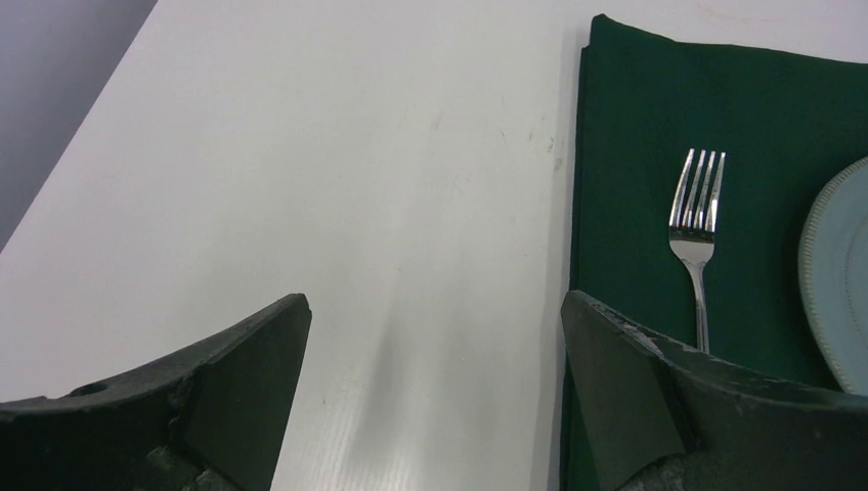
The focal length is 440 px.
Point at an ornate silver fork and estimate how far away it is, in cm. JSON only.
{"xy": [691, 217], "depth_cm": 26.1}
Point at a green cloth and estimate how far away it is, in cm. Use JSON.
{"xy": [764, 104], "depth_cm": 29.9}
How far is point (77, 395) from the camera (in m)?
0.073
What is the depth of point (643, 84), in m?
0.302
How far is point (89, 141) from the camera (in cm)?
30.3
